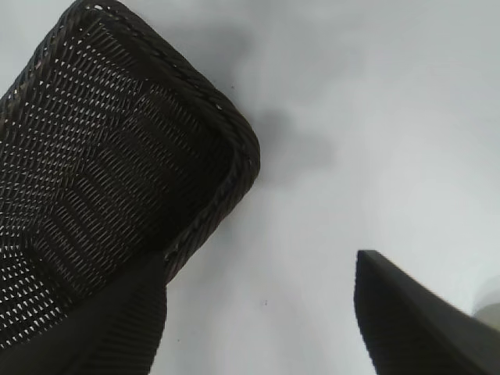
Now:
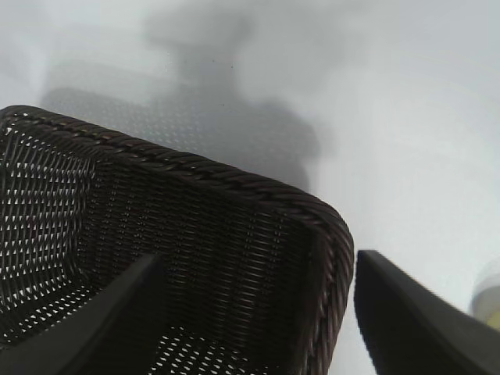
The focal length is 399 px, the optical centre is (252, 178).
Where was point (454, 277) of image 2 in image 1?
[453, 295]
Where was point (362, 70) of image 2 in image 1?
[359, 90]
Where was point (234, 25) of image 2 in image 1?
[233, 45]
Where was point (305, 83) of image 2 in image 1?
[303, 102]
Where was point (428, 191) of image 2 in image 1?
[426, 209]
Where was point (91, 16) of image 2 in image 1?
hidden
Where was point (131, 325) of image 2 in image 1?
on the gripper
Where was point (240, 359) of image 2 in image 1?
out of view
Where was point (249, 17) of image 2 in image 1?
[248, 38]
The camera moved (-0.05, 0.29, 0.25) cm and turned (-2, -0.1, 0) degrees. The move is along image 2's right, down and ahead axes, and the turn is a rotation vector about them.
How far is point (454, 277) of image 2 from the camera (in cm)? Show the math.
Same point in image 1: (453, 295)
Lens distortion: small
Without the rotation = (453, 295) rotated by (2, 0.1, 0) degrees = (452, 280)
Disparity in y = 280 - 277 = 3 px, too small to triangulate
Depth ~ 28.5 cm
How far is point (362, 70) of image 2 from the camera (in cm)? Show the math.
Same point in image 1: (359, 90)
Lens distortion: small
Without the rotation = (359, 90) rotated by (2, 0.1, 0) degrees = (361, 75)
Disparity in y = 75 - 70 = 5 px, too small to triangulate
Depth ~ 31.2 cm
